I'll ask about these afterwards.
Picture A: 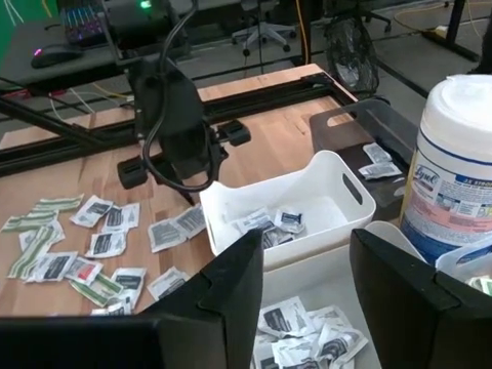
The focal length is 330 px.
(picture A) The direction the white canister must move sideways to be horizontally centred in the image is left.
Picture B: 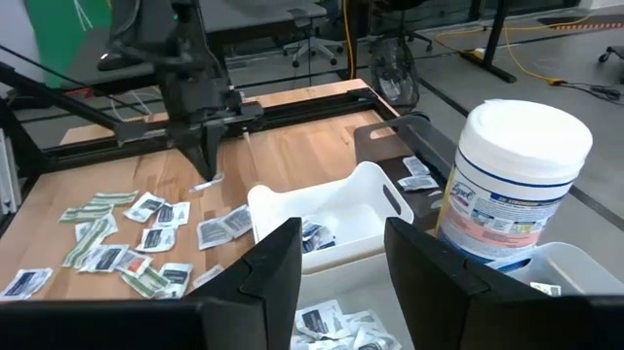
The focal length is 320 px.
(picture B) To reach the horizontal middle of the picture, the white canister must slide left.
